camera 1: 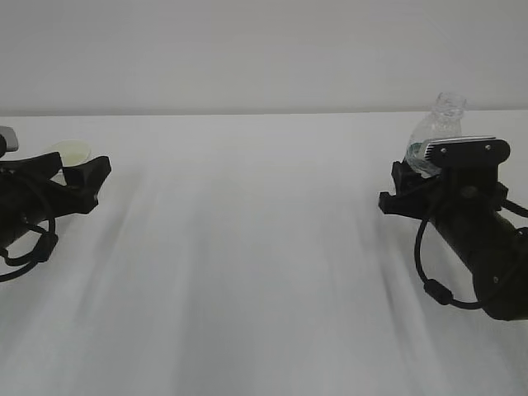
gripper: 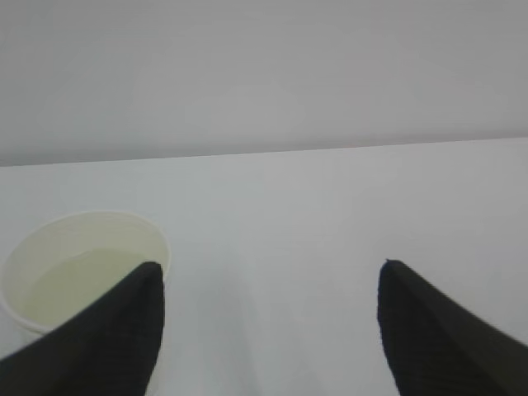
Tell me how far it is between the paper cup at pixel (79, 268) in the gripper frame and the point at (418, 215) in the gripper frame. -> 0.288 m
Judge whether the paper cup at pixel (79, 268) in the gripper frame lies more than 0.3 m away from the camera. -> no
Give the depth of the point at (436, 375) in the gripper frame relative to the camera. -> 0.082 m
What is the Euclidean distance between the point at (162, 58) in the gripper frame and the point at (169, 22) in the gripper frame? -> 0.034 m
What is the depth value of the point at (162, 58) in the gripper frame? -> 0.372 m
